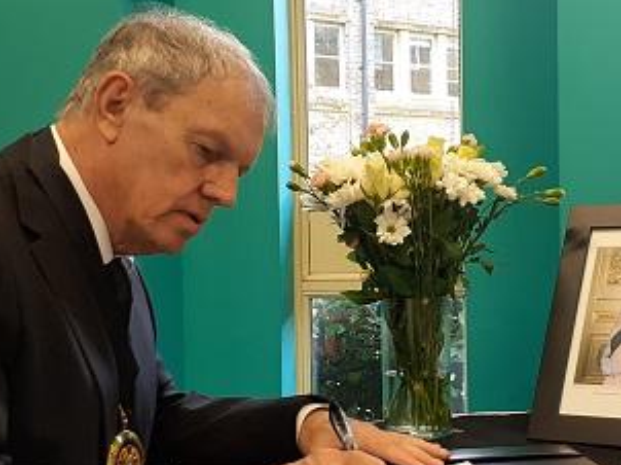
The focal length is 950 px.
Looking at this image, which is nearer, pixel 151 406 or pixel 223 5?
pixel 151 406

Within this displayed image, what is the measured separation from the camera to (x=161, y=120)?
48.3 inches

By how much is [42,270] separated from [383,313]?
0.61 metres

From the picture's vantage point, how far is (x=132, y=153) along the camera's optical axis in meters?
1.24

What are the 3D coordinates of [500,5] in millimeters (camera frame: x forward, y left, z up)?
(2373, -481, 573)

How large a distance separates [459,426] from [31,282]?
79 centimetres

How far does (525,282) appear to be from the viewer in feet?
7.59

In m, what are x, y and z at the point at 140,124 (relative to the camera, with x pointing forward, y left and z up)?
(1.23, 0.21, 0.14)

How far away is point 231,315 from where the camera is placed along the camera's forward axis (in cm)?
247

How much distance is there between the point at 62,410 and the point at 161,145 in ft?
1.14

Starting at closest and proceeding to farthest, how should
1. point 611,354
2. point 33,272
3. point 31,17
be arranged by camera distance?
point 33,272 < point 611,354 < point 31,17

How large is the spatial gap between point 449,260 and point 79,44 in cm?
117

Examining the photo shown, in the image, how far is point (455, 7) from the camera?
2.51 metres

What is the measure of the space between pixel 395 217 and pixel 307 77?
126 centimetres

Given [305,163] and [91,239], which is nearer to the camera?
[91,239]

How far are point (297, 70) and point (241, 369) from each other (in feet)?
2.72

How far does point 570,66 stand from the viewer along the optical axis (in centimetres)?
200

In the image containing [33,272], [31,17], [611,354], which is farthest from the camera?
[31,17]

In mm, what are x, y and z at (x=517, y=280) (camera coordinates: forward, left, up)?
(2322, -515, -120)

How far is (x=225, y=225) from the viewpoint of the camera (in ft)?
8.05

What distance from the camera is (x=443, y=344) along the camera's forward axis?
5.02ft

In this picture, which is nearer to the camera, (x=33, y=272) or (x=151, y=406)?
(x=33, y=272)

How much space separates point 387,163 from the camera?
1511 mm
